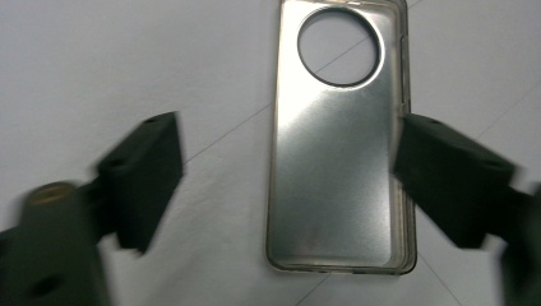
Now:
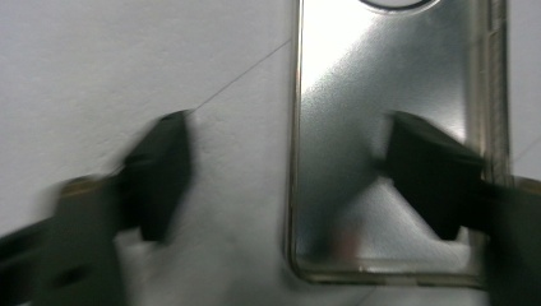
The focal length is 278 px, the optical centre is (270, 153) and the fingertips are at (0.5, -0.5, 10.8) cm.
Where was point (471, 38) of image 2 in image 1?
[391, 107]
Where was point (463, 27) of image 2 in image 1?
[386, 99]
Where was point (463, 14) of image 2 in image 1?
[386, 91]
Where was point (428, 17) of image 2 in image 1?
[363, 91]
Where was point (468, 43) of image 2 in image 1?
[390, 110]
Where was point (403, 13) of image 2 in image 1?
[346, 89]
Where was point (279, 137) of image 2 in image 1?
[261, 170]
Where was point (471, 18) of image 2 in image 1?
[391, 93]
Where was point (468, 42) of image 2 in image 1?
[390, 109]
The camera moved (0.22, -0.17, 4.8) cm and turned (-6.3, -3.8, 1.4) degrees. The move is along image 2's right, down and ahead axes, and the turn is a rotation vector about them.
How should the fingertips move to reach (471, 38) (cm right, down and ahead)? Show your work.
Match in image 1: (391, 107)
Lens distortion: small
With the camera's turn undone = (391, 107) rotated by (6.3, 3.8, -1.4) degrees = (416, 69)
Shift in x = 416 − 471 = -55 px
Pixels from centre = 416 − 270 = 146 px
Depth = (focal length × move right − pixels from centre × move ahead) ÷ shift = (278 × 0.22 − 146 × 4.8) ÷ (-55) = (61.16 − 700.8) ÷ (-55) = -639.64 ÷ (-55) = 11.6 cm
Right of the camera = (x − centre x) × depth ÷ focal length = (471 − 270) × 11.6 ÷ 278 = 8.4 cm
Down from the camera = (y − centre y) × depth ÷ focal length = (38 − 153) × 11.6 ÷ 278 = -4.8 cm
From the fingertips = (right, down, depth) − fingertips = (8.4, -4.8, 11.6) − (0.5, -0.5, 10.8) = (7.9, -4.3, 0.8) cm
If I closed now, would that point be between the fingertips? no
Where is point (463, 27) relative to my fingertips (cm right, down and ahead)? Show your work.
Match in image 1: (386, 99)
Lens distortion: small
With the camera's turn undone = (386, 99) rotated by (6.3, 3.8, -1.4) degrees = (410, 61)
Shift in x = 410 − 463 = -53 px
Pixels from centre = 410 − 270 = 140 px
Depth = (focal length × move right − pixels from centre × move ahead) ÷ shift = (278 × 0.22 − 140 × 4.8) ÷ (-53) = (61.16 − 672) ÷ (-53) = -610.84 ÷ (-53) = 11.5 cm
Right of the camera = (x − centre x) × depth ÷ focal length = (463 − 270) × 11.5 ÷ 278 = 8.0 cm
Down from the camera = (y − centre y) × depth ÷ focal length = (27 − 153) × 11.5 ÷ 278 = -5.2 cm
From the fingertips = (right, down, depth) − fingertips = (8.0, -5.2, 11.5) − (0.5, -0.5, 10.8) = (7.5, -4.7, 0.7) cm
If I closed now, would that point be between the fingertips? no
